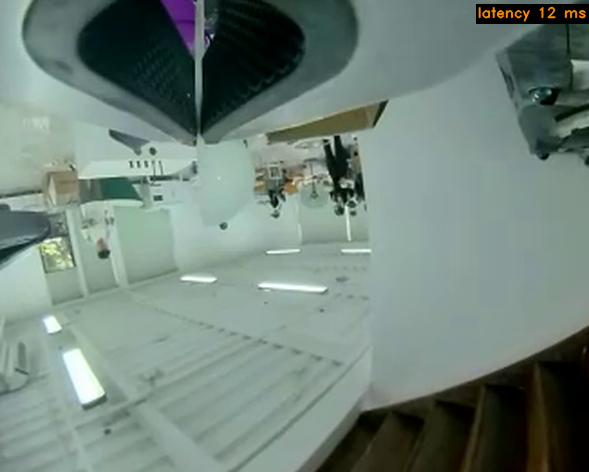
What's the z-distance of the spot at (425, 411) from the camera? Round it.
1.3 m
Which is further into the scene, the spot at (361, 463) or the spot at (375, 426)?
the spot at (375, 426)
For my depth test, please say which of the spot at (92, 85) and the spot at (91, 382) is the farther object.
the spot at (91, 382)
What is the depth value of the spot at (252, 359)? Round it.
2.6 m
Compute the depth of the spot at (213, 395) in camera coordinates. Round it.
2.0 m
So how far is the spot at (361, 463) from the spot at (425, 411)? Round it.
0.5 m
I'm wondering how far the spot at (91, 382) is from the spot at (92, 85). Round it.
2.3 m
